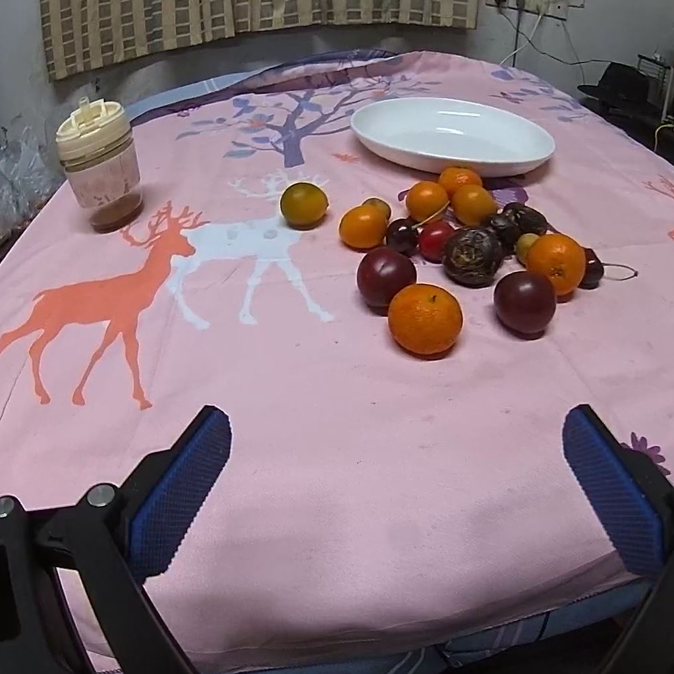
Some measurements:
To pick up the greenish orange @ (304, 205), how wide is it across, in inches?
1.7 in

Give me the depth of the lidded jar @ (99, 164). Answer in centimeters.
29.0 cm

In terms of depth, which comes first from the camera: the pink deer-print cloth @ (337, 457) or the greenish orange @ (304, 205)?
The pink deer-print cloth

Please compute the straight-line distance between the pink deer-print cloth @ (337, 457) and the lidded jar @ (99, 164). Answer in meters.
0.337 m

